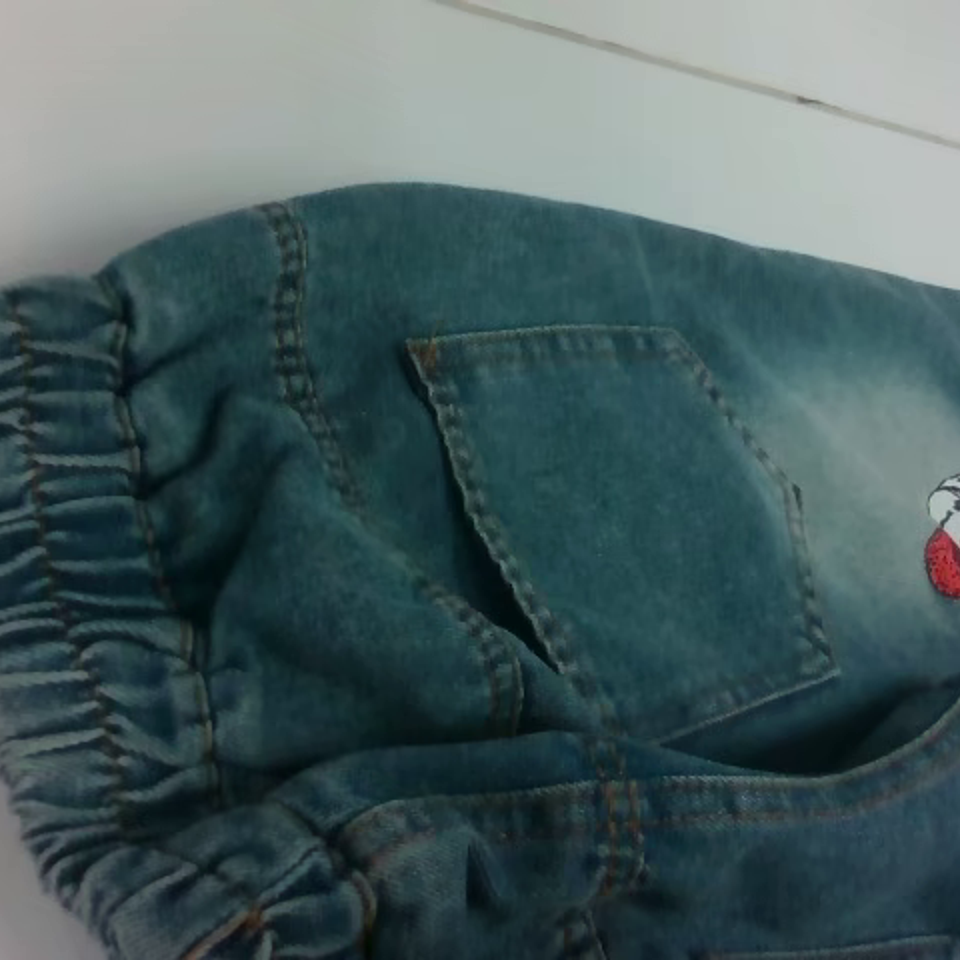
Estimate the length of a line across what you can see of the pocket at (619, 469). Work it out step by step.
Actual size: about 11.4 cm
Endpoints: (568, 329), (713, 721)
Apparent size = sqrt((713 - 568)^2 + (721 - 329)^2) = 418 px
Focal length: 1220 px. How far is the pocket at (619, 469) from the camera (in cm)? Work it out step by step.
Depth = focal length * actual size / apparent size = 1220 * 11.4 / 418 = 33.3 cm
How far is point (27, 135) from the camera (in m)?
0.282
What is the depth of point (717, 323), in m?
0.389
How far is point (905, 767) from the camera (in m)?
0.302
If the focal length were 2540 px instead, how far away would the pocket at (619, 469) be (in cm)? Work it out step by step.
Depth = focal length * actual size / apparent size = 2540 * 11.4 / 418 = 69.3 cm
